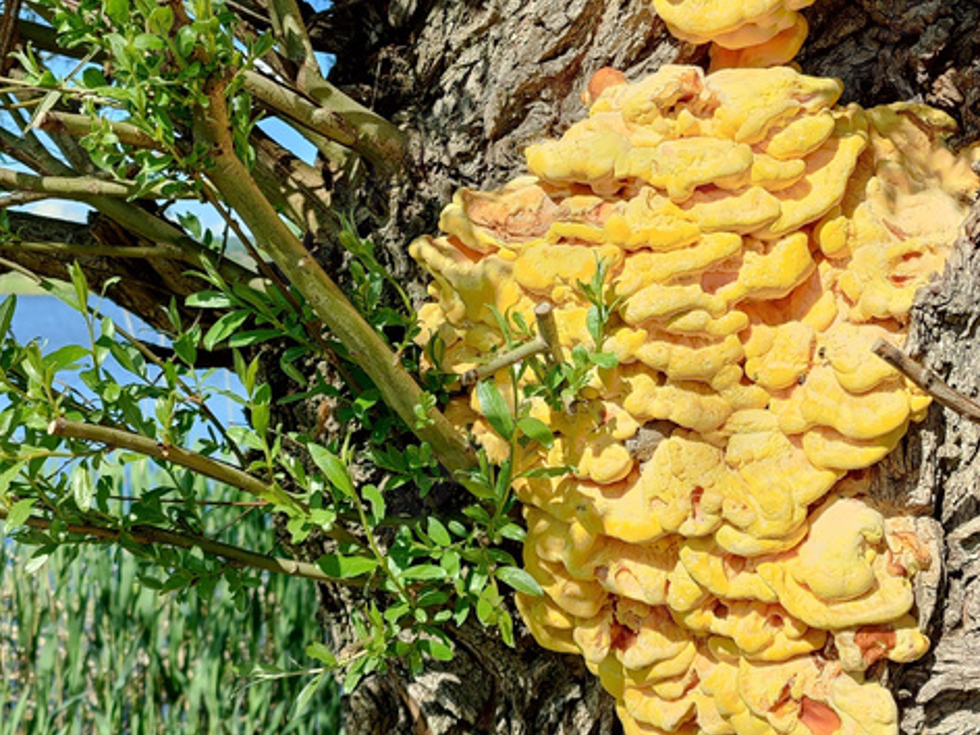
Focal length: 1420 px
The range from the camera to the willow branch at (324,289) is 707 mm.
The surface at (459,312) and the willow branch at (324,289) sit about 106 mm from each other.
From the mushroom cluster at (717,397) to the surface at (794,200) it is 112 mm.
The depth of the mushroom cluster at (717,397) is 750 mm.
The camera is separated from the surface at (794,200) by 753 mm.
